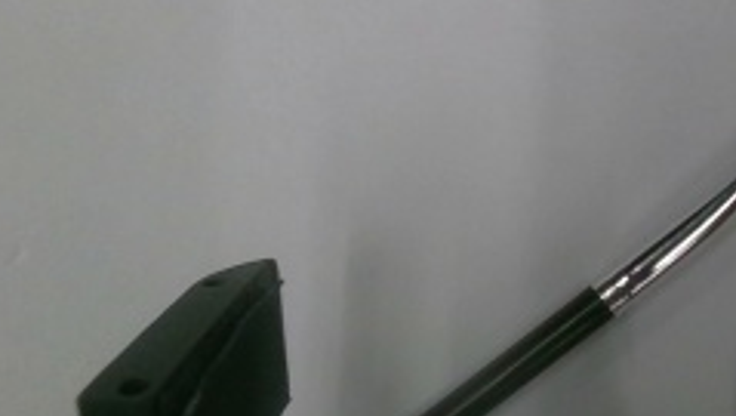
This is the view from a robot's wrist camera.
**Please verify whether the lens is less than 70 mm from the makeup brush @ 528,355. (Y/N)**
N

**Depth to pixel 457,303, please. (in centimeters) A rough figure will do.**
13 cm

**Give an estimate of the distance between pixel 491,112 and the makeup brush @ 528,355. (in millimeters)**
49 mm

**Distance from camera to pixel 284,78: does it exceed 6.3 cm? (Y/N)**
Y

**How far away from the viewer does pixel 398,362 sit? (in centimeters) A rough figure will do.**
13 cm

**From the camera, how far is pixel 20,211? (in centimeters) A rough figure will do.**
15 cm

